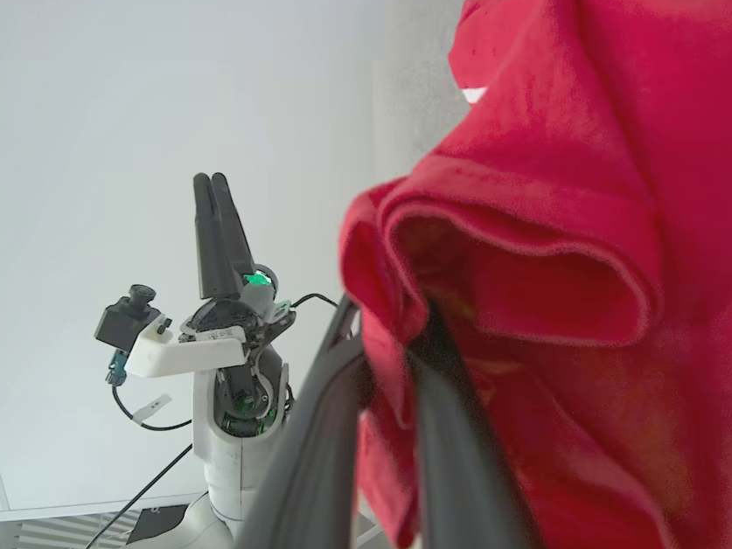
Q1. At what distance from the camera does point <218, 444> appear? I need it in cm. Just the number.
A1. 31.9

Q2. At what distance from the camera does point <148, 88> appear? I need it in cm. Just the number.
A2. 90.1

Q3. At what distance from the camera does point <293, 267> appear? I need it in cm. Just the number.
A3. 94.7

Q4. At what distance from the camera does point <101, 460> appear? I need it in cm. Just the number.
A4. 101.2

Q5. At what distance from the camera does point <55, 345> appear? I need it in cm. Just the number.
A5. 96.4

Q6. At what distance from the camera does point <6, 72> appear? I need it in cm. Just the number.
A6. 84.9

